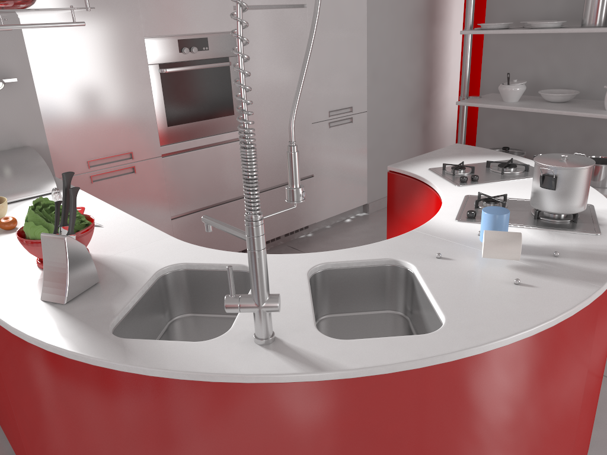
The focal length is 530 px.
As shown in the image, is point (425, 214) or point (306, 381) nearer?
point (306, 381)

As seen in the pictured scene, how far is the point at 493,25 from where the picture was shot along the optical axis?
146 inches

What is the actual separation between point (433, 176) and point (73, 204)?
1.54 meters

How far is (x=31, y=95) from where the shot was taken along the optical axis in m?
2.52

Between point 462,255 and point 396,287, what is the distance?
22cm

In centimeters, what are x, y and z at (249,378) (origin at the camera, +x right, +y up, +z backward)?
(-11, -32, -110)

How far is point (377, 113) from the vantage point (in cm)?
426

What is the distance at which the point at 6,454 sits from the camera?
2109mm

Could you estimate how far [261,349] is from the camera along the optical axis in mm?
1182

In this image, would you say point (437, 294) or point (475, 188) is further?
point (475, 188)

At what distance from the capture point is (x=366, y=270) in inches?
63.0

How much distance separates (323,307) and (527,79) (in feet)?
11.0

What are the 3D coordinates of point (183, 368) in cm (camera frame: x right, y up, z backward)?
(-26, -30, -113)

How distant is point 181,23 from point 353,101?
1.54 metres

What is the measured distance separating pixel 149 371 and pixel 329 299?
0.65m

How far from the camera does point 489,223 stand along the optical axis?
158cm

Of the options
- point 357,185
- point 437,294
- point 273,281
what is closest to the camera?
point 437,294

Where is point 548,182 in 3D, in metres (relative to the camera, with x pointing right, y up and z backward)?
(0.81, 0.15, -1.73)

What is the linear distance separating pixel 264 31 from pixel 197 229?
4.35 feet

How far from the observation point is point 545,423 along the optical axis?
138 cm

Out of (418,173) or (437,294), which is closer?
(437,294)

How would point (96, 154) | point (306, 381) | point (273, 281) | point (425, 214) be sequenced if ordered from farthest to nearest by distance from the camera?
1. point (96, 154)
2. point (425, 214)
3. point (273, 281)
4. point (306, 381)

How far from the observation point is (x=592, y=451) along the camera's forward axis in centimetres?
198
